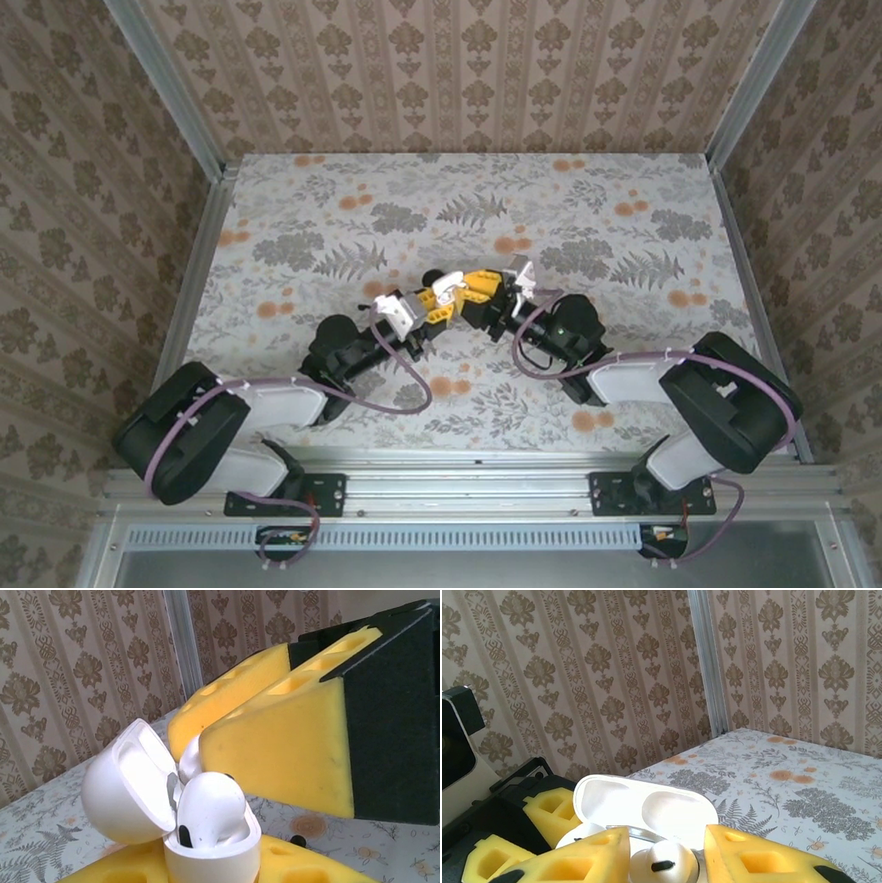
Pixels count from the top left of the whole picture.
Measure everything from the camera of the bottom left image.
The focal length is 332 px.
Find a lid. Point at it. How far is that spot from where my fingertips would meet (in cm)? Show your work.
Where the fingertips would meet: at (212, 851), depth ≈ 9.4 cm
Lid: at (126, 794), depth ≈ 6.1 cm
Ahead = object depth − fingertip depth = 6.1 − 9.4 = -3.3 cm
Right of the fingertips ≈ -1.7 cm
Down from the fingertips ≈ -2.3 cm
Total distance = √(ahead² + right² + down²) = √((-3.3)² + (-1.7)² + (-2.3)²) = 4.4 cm
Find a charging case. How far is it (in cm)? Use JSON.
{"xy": [212, 878], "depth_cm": 6.3}
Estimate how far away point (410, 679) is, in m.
0.082
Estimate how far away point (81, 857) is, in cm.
39.1
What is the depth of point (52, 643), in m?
0.591
